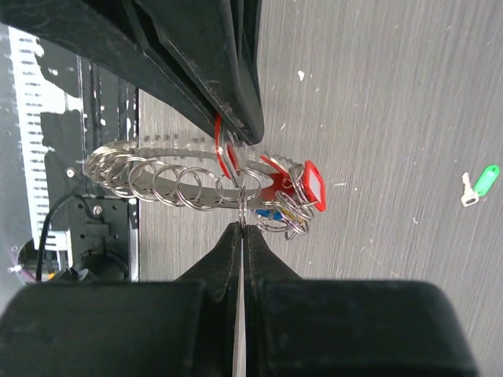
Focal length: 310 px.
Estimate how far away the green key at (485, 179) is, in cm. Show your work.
Actual size: about 4.6 cm
Edge pixels: (477, 193), (495, 166)
Size in pixels = sqrt((495 - 477)^2 + (193 - 166)^2) = 32 px
Distance from the camera = focal length * actual size / size in pixels = 310 * 4.6 / 32 = 44.6 cm
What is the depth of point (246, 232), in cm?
12.6
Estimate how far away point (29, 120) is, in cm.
34.8
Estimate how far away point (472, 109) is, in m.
0.419
